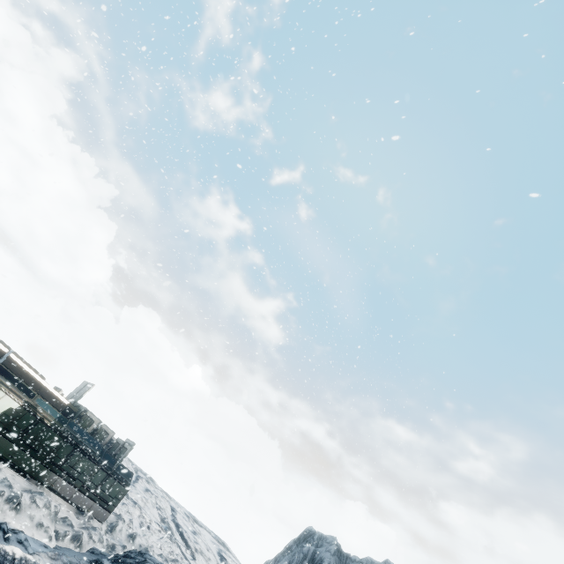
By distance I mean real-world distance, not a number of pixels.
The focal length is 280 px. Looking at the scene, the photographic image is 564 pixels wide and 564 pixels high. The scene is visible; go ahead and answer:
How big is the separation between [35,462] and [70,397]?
358 inches

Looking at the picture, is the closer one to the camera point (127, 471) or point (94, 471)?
point (94, 471)

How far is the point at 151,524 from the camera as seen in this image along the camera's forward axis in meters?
32.4

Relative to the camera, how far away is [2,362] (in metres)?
20.8

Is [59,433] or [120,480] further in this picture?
[120,480]

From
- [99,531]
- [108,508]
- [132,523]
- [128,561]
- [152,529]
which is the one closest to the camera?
[128,561]

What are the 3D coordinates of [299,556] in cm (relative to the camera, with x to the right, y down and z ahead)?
(174, 2773, 2848)

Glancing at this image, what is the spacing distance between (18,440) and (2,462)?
4.39ft

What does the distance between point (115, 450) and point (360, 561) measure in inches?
1066

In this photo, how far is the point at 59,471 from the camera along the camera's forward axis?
20.7 metres

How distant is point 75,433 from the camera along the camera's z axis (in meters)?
21.5

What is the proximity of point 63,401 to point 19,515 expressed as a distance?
31.1ft

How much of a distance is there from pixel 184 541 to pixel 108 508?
22150mm

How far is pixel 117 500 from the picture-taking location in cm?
2308

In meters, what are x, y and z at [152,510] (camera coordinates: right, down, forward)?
(-17.00, 30.11, 37.12)

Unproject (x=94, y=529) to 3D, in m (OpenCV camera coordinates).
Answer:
(-13.13, 17.33, 19.77)

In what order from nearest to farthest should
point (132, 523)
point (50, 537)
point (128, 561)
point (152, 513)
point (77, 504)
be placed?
1. point (50, 537)
2. point (128, 561)
3. point (77, 504)
4. point (132, 523)
5. point (152, 513)

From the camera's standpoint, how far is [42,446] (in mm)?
20203

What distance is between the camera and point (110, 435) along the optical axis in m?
25.0

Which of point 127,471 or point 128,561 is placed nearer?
point 128,561

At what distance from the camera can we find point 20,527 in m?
15.2

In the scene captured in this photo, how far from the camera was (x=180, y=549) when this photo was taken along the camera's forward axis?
33656mm

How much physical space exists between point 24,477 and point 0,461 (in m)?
1.93
